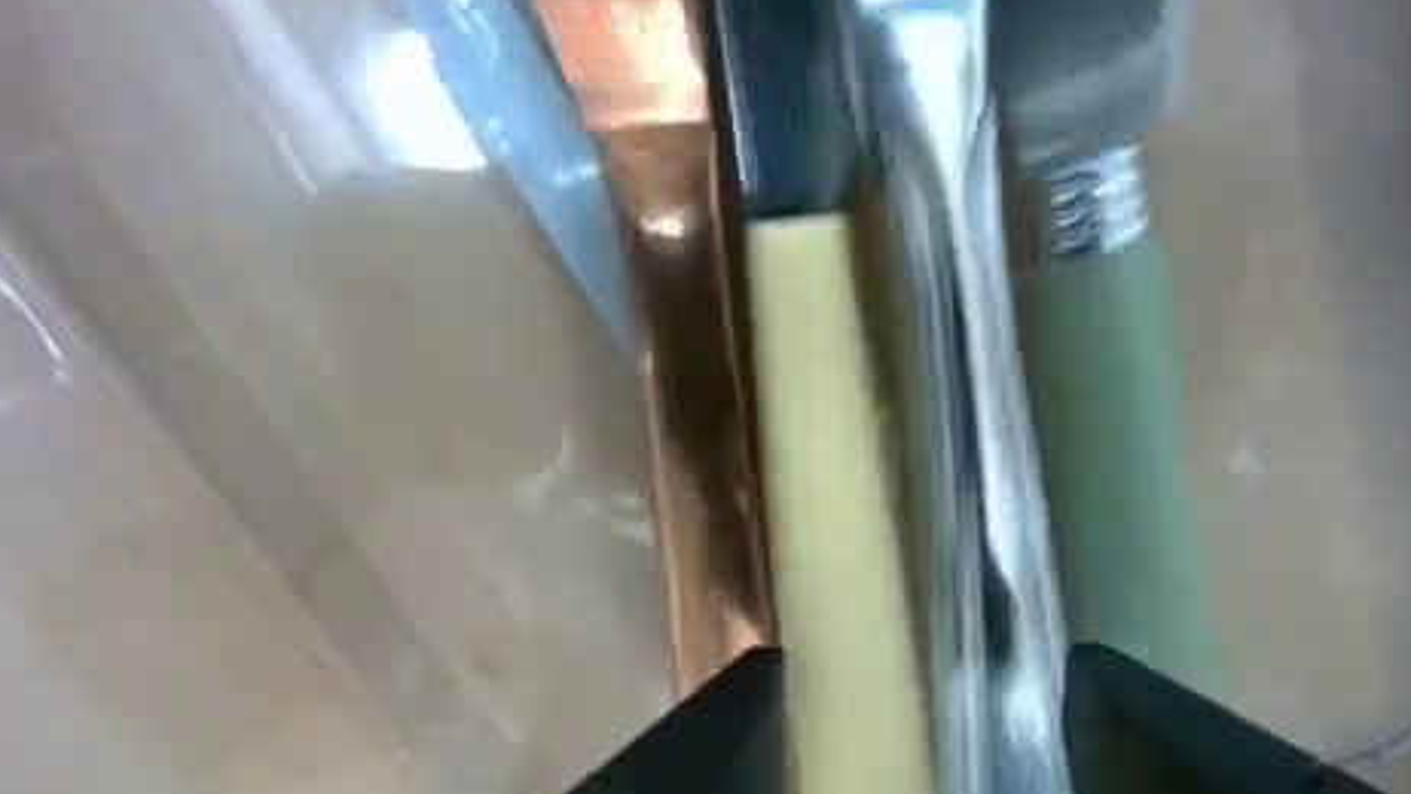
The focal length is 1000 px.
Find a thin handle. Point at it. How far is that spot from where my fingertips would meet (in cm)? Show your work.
Where the fingertips would meet: pixel (946, 699), depth: about 10.9 cm
Thin handle: pixel (859, 719), depth: about 11.0 cm
Forward = object depth - fingertip depth = 11.0 - 10.9 = 0.1 cm
Right of the fingertips: about -0.9 cm
Down from the fingertips: about 0.2 cm
Total distance = sqrt(forward^2 + right^2 + down^2) = sqrt(0.1^2 + (-0.9)^2 + 0.2^2) = 0.9 cm
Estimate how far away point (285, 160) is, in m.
0.100
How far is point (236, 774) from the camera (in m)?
0.132
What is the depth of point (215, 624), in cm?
12.2
